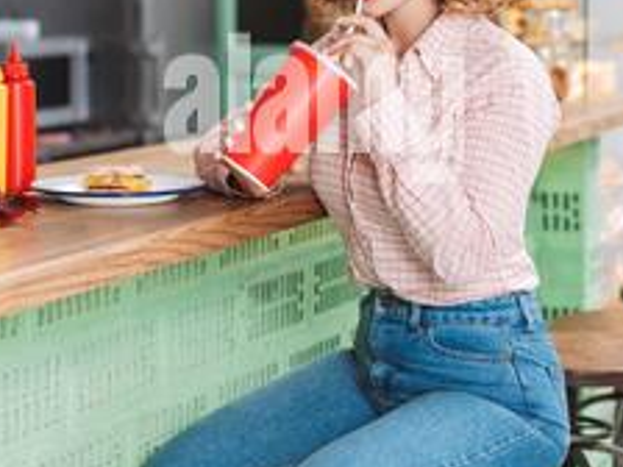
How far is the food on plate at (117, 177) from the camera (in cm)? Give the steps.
Endpoints: (83, 179), (150, 179)
Physical size ~ 10.0 cm
Size in pixels = 150 - 83 = 67 px
Focal length ~ 1880 px
Distance = focal length * physical size / size in pixels = 1880 * 10.0 / 67 = 280.6 cm
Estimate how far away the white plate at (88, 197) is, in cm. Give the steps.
Endpoints: (35, 190), (199, 188)
Physical size ~ 24.0 cm
Size in pixels = sqrt((199 - 35)**2 + (190 - 188)**2) = 164 px
Distance = focal length * physical size / size in pixels = 1880 * 24.0 / 164 = 275.1 cm
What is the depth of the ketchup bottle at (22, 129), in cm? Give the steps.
Endpoints: (14, 44), (19, 196)
Physical size ~ 22.2 cm
Size in pixels = sqrt((19 - 14)**2 + (196 - 44)**2) = 152 px
Distance = focal length * physical size / size in pixels = 1880 * 22.2 / 152 = 274.6 cm
